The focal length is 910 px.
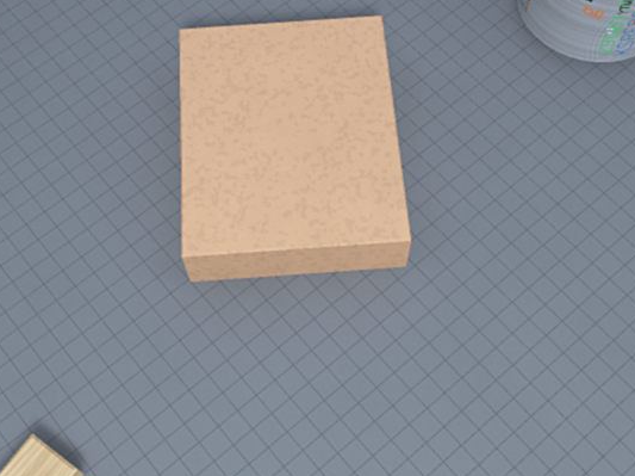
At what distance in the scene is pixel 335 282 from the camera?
45.4 centimetres

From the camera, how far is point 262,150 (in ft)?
1.47

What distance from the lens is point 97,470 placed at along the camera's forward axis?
41.5 cm

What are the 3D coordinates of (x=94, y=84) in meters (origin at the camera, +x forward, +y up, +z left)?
(0.506, 0.086, 0.125)

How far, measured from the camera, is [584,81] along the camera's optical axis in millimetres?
504

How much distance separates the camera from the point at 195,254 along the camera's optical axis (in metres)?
0.43

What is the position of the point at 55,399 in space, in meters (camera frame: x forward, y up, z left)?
(0.430, -0.076, 0.124)

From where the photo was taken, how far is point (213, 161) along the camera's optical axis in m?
0.45

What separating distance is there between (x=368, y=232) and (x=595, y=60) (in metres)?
0.17

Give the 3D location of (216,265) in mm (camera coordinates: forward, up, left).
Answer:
(438, -13, 49)

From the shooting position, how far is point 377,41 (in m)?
0.48

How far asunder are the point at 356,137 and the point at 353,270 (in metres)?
0.07

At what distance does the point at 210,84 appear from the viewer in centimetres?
46.7

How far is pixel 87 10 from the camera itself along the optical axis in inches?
20.79
